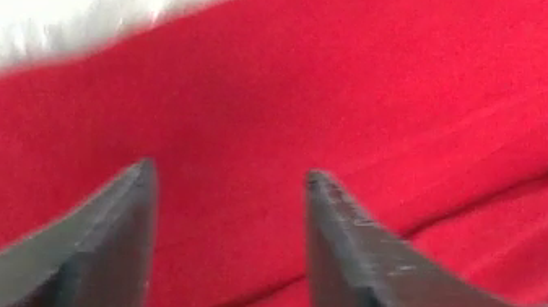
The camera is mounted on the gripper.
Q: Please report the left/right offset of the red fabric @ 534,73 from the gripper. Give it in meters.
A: 0.145 meters right or so.
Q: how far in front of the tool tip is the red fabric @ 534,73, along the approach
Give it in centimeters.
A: Roughly 13.6 centimeters.
